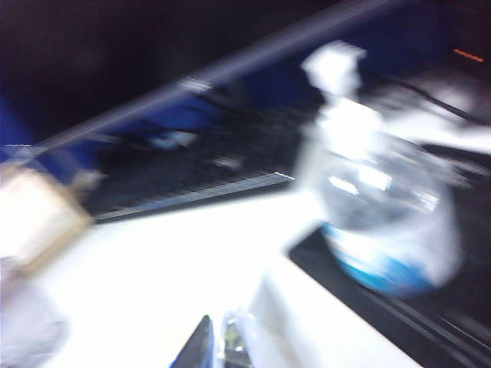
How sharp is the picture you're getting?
The picture is very blurry, so fine details can't be made out.

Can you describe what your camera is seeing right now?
I see a tilted view of a white surface with a clear, bottle-like container with a white top on the right, a long black object behind it, and a tan, box-like object at the left edge.

How far is it, along the gripper's heading, from the fingertips to the spot at pixel 28,326, in millimeters?
201mm

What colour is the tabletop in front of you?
The tabletop is white.

To get the tool pointing straight at the spot at pixel 28,326, which way do I go and by how much, in millimeters?
left by 263mm / down by 286mm

